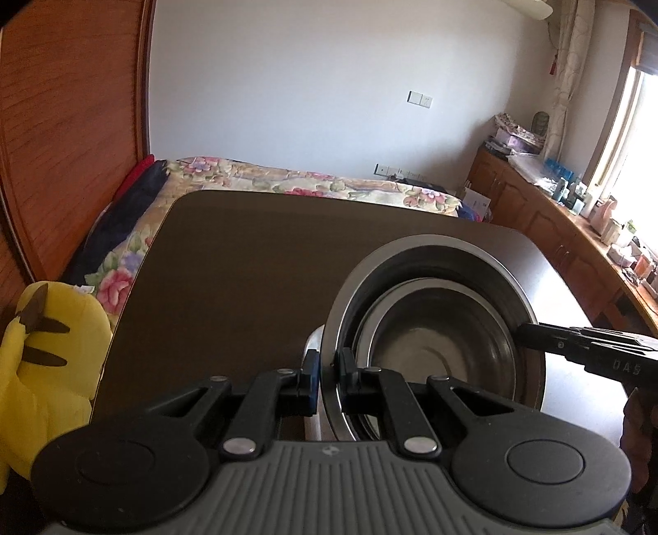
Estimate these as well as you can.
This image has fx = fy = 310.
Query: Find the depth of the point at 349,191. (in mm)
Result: 1296
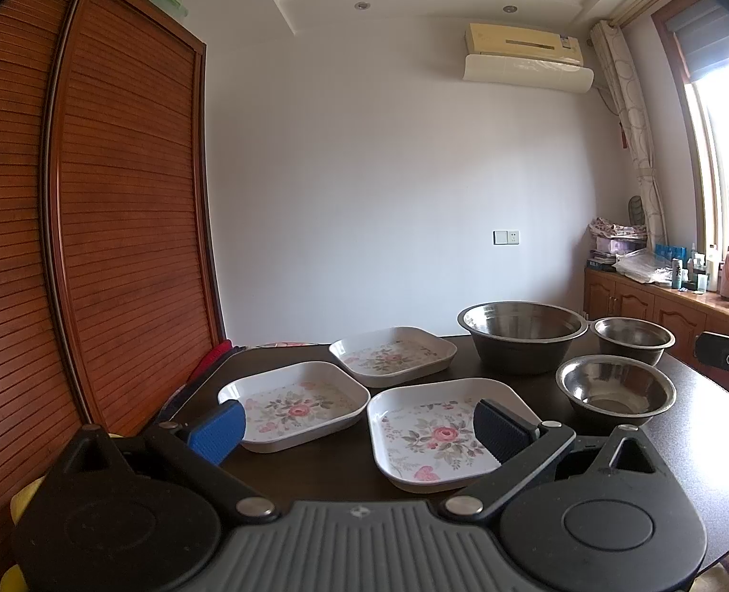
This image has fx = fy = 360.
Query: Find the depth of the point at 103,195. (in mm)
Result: 689
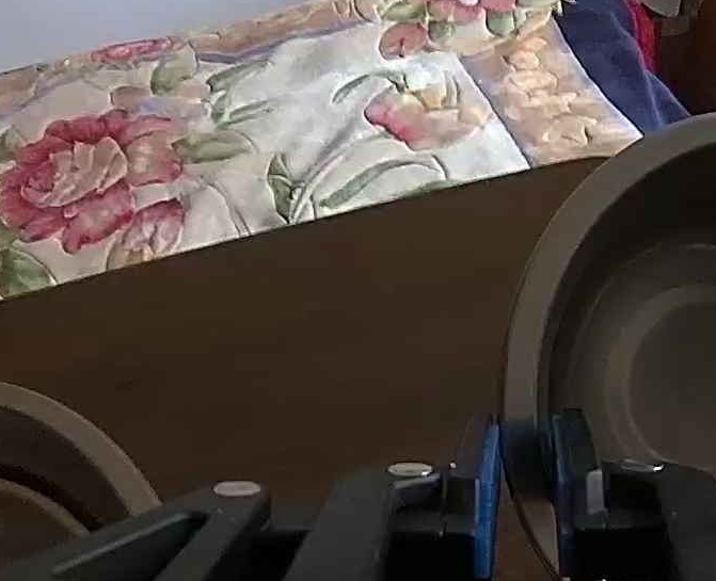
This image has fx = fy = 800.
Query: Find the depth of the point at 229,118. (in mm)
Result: 1031
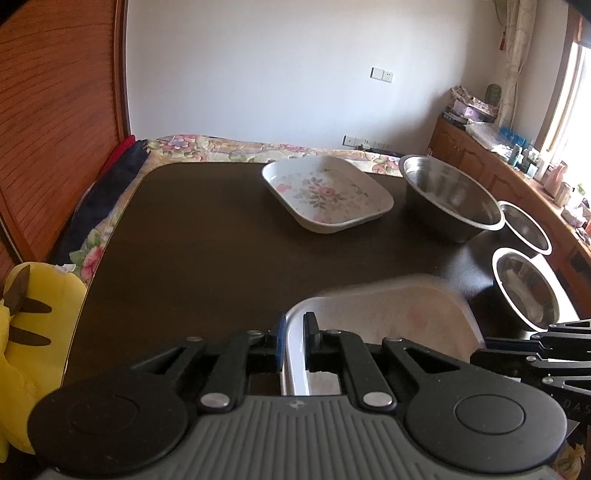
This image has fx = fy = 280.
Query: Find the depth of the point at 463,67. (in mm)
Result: 1457
